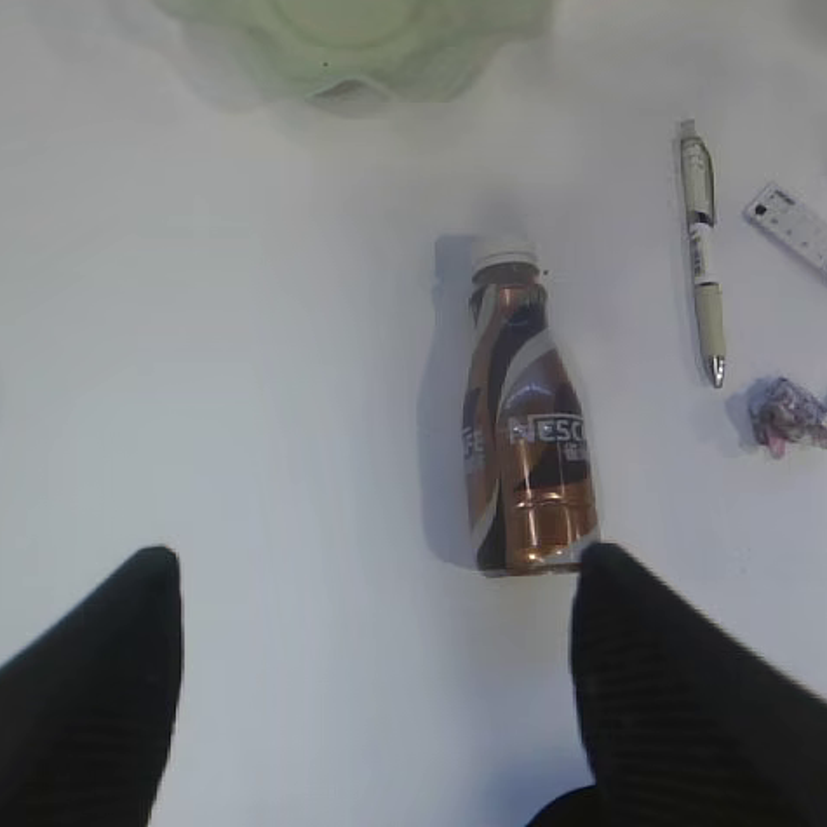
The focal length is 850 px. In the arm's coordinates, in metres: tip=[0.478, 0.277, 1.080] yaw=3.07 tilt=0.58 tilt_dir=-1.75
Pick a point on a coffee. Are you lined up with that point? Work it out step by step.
Coffee: at (517, 429)
Going straight down, the gripper lands at: (322, 575)
Offset right in the picture ≈ 0.085 m
Offset up in the picture ≈ 0.066 m
Picture right, in the arm's axes = (cos(yaw), sin(yaw)) = (cos(3.07), sin(3.07)) = (-0.997, 0.072)
Picture up, in the arm's axes = (-sin(yaw), cos(yaw)) = (-0.072, -0.997)
Move = offset right · picture right + offset up · picture up = 0.085 · (-0.997, 0.072) + 0.066 · (-0.072, -0.997) = (-0.089, -0.060) m
Goal = tip + move = (0.478, 0.277) + (-0.089, -0.060) = (0.389, 0.217) m
Length of the move = √((-0.089)² + (-0.060)²) = 0.107 m
Lined up (within 0.02 m)? 0.107 ≥ 0.02, so no
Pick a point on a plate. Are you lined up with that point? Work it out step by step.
Plate: at (361, 33)
Going straight down, the gripper lands at: (322, 575)
Offset right in the picture ≈ 0.015 m
Offset up in the picture ≈ 0.294 m
Picture right, in the arm's axes = (cos(yaw), sin(yaw)) = (cos(3.07), sin(3.07)) = (-0.997, 0.072)
Picture up, in the arm's axes = (-sin(yaw), cos(yaw)) = (-0.072, -0.997)
Move = offset right · picture right + offset up · picture up = 0.015 · (-0.997, 0.072) + 0.294 · (-0.072, -0.997) = (-0.036, -0.292) m
Goal = tip + move = (0.478, 0.277) + (-0.036, -0.292) = (0.442, -0.015) m
Length of the move = √((-0.036)² + (-0.292)²) = 0.294 m
Lined up (within 0.02 m)? 0.294 ≥ 0.02, so no
